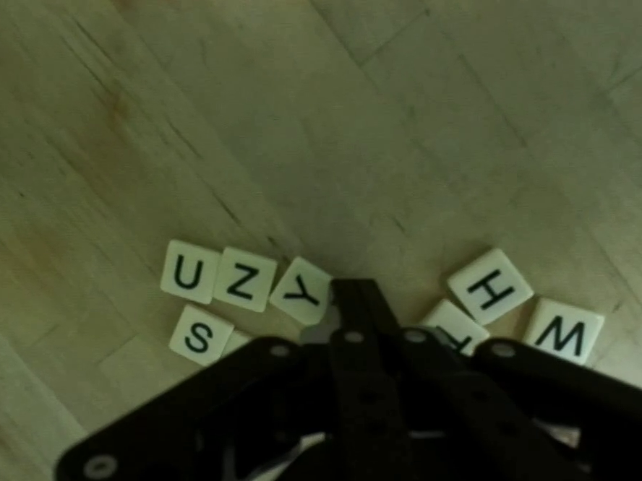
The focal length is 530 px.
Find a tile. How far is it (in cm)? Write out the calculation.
Location: (490, 287)
Edge pixels: (463, 305), (516, 269)
Size in the image = √((516 - 463)² + (305 - 269)²) = 64 px
Actual size ≈ 1.9 cm
Distance = focal length · actual size / size in the image = 530 · 1.9 / 64 = 15.7 cm
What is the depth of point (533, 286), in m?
0.166
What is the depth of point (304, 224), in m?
0.174
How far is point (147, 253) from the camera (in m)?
0.187
